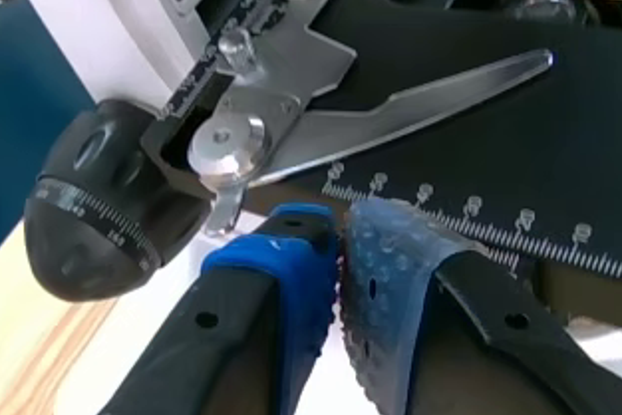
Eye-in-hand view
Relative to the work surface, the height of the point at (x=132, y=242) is 13 cm.
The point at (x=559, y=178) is 18 cm above the work surface.
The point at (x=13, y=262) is 0 cm above the work surface.
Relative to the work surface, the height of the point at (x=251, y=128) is 18 cm.
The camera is 30 cm above the work surface.
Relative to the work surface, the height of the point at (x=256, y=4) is 18 cm.
